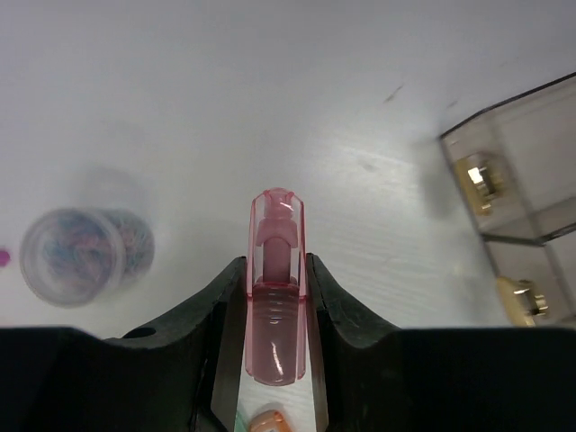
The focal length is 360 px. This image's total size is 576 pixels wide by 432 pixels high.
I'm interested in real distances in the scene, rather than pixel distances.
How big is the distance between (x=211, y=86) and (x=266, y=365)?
197 millimetres

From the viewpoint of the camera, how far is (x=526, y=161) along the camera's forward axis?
0.251m

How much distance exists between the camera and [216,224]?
259 mm

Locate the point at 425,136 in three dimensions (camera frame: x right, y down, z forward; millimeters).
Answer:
(99, -60, 259)

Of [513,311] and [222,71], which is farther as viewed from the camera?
[222,71]

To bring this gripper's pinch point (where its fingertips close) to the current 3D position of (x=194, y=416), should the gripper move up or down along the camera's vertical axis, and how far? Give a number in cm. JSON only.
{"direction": "down", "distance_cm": 1.9}

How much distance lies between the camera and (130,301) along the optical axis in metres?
0.260

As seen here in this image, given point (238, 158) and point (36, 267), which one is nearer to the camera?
point (36, 267)

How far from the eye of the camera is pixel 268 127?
25.9 cm

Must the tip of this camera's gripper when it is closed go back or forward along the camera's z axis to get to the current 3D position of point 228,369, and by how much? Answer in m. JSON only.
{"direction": "back", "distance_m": 0.057}

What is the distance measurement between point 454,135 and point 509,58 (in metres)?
0.078

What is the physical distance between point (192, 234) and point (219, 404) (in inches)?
7.43

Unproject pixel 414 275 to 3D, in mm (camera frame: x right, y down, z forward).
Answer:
(91, 42, 259)

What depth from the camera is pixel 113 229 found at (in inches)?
8.30

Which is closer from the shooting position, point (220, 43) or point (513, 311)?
point (513, 311)

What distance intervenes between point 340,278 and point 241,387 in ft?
0.353

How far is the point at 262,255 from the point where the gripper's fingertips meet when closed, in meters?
0.008

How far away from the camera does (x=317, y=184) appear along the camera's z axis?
0.850 feet

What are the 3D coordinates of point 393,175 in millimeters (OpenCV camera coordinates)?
(76, -31, 259)

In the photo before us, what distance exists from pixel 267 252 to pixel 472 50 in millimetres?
227

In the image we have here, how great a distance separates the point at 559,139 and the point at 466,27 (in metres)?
0.104

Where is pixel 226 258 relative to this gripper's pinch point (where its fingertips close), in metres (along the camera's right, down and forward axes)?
(-0.041, 0.010, 0.110)

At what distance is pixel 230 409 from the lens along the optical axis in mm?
98

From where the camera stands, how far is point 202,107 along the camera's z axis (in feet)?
0.851

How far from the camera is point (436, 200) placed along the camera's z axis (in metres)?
0.259
